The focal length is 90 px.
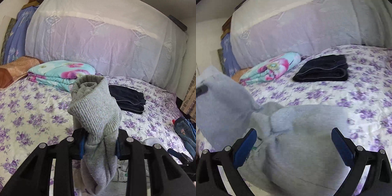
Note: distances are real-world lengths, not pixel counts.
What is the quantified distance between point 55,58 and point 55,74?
45.6 cm

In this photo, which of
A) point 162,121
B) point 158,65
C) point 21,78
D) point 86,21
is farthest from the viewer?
point 158,65

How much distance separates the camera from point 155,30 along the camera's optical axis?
26.37 inches

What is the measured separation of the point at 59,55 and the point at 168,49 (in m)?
1.20

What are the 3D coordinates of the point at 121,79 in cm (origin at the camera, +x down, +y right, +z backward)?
(-17.4, 21.8, -84.9)

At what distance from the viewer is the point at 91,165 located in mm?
84

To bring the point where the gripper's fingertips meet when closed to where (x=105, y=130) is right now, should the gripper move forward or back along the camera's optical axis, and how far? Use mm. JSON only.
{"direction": "back", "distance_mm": 43}

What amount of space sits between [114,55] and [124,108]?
56.0 centimetres

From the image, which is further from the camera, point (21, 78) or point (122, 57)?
point (122, 57)

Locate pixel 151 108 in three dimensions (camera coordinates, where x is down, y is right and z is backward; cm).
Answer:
(9.1, 46.8, -71.5)

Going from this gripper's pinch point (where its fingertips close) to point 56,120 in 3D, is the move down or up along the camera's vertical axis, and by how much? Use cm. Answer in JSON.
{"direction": "down", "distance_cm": 4.4}

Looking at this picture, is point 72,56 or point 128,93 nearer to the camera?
point 128,93

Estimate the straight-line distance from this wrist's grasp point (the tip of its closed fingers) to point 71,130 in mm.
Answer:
191

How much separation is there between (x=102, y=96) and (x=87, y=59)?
2.755 ft

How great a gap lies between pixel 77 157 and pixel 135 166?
0.05m

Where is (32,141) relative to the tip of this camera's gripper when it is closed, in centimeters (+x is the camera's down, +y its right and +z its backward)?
(8.3, -18.8, -6.1)

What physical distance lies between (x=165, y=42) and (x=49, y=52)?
1.29 metres

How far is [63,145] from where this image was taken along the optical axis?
0.07 m

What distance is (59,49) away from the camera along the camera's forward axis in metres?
0.79

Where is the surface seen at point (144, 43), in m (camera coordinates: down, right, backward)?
(-0.555, 0.471, -0.738)

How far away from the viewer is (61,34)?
70.8 centimetres

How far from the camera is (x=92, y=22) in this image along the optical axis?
68.2cm

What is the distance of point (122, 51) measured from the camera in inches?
31.58

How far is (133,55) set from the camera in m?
0.80

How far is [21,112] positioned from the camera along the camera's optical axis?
0.866ft

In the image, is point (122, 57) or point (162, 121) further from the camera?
point (122, 57)

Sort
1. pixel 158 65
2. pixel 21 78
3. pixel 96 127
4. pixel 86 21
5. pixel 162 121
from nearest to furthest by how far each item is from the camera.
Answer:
pixel 96 127
pixel 21 78
pixel 162 121
pixel 86 21
pixel 158 65
